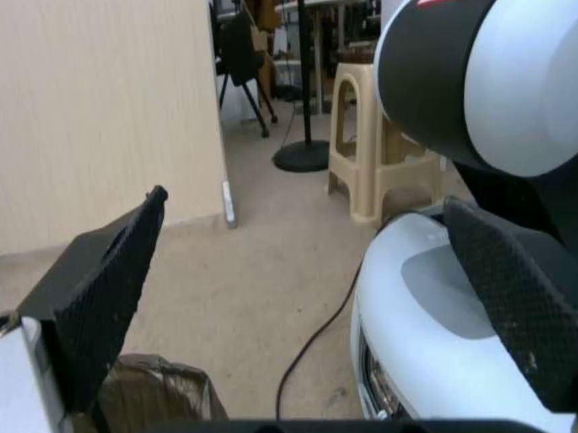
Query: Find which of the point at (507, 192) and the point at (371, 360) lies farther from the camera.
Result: The point at (371, 360)
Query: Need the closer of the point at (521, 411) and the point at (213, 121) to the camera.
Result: The point at (521, 411)
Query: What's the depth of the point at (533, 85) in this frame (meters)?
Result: Approx. 0.244 meters
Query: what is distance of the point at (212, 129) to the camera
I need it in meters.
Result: Approx. 1.226 meters
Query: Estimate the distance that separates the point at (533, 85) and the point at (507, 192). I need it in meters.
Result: Approx. 0.170 meters
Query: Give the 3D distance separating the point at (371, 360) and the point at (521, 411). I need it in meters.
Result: Approx. 0.218 meters
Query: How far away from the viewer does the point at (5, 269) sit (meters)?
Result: Approx. 1.093 meters
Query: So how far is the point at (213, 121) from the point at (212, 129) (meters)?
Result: Approx. 0.023 meters
